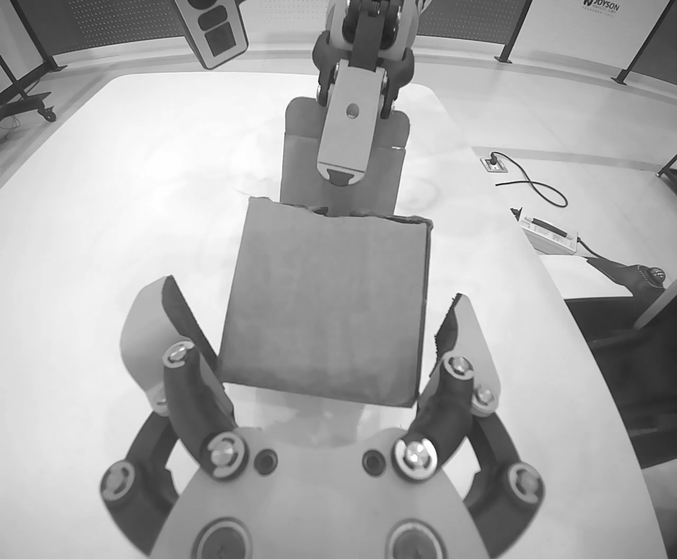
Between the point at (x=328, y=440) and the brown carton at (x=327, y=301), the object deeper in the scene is the point at (x=328, y=440).
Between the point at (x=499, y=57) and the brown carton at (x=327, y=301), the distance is 3.62 meters.
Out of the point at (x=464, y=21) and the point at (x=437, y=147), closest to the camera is the point at (x=437, y=147).
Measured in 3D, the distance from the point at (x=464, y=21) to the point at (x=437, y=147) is 3.13 meters.
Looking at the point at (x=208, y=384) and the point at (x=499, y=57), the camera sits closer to the point at (x=208, y=384).
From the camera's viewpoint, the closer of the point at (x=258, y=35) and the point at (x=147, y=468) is the point at (x=147, y=468).
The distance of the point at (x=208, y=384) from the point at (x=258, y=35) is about 3.12 meters.
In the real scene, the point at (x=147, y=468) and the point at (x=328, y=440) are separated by 0.11 meters, point to point.
